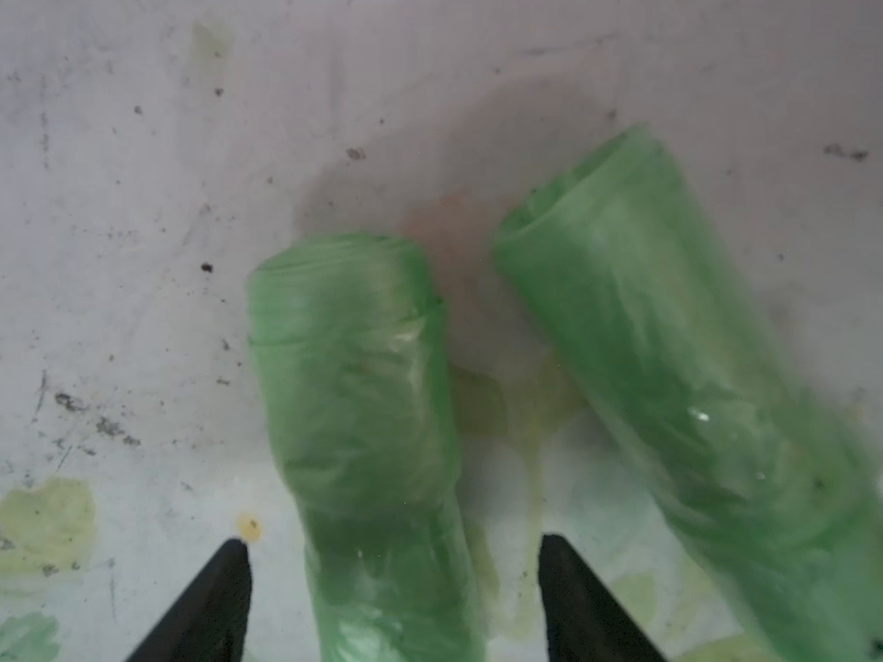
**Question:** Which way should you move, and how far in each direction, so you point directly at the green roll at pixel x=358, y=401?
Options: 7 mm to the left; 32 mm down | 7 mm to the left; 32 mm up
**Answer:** 7 mm to the left; 32 mm up

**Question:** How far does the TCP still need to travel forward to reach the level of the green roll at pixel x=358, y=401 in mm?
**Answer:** 6 mm.

